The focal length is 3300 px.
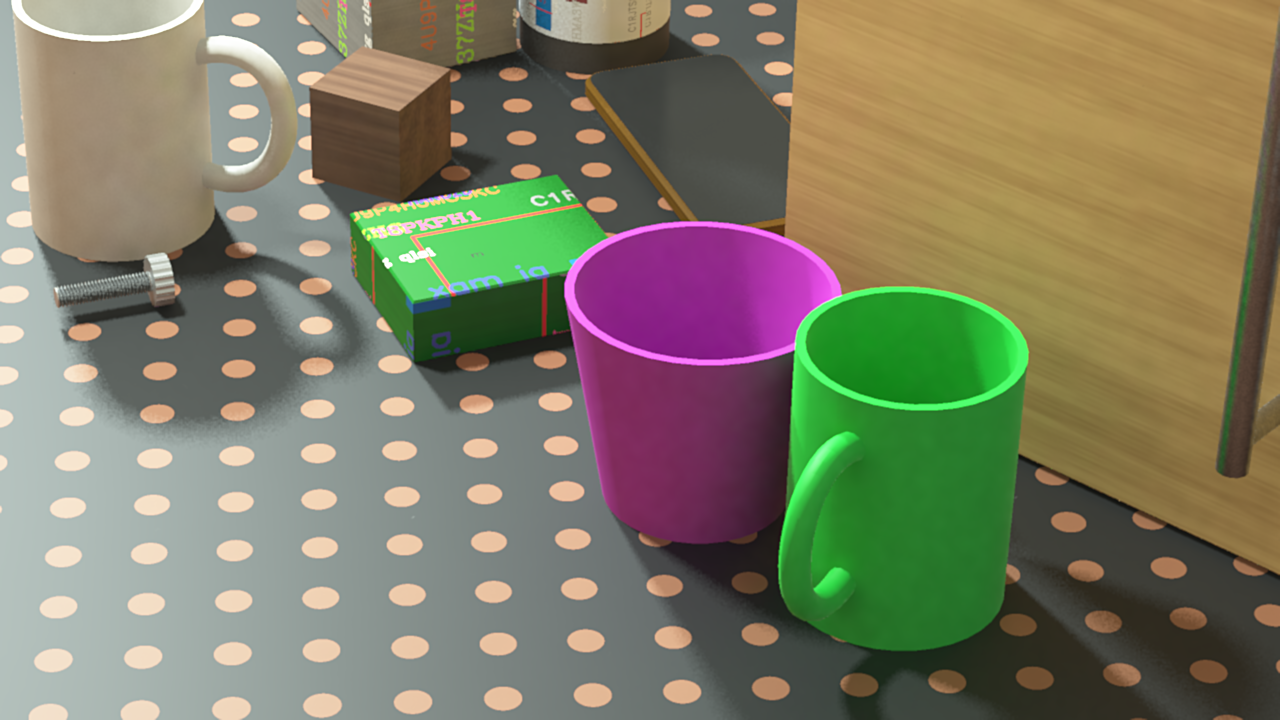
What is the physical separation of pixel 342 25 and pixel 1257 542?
0.488 metres

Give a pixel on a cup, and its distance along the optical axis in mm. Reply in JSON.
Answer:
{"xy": [692, 415], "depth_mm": 1065}

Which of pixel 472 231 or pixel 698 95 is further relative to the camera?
pixel 698 95

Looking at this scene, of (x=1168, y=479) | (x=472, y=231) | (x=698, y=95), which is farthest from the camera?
(x=698, y=95)

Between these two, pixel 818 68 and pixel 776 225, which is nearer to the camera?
pixel 818 68

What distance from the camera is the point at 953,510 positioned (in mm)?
1031

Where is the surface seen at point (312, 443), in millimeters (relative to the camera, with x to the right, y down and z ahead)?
(-114, 29, 1150)

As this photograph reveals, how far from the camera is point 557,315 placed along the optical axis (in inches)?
47.61

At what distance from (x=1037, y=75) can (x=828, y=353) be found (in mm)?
114

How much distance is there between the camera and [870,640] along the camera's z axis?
3.466 ft

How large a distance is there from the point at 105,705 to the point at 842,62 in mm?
333

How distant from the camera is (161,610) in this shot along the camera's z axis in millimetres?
1066

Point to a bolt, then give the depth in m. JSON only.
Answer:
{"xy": [125, 285], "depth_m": 1.215}

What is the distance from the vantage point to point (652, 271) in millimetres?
1127

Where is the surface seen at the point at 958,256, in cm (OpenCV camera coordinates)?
(10.9, -3.5, 113.1)

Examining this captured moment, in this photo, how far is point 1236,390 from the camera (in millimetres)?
1027

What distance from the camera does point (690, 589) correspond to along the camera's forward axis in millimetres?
1082

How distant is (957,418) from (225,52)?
356 millimetres

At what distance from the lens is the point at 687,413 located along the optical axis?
106.5 cm
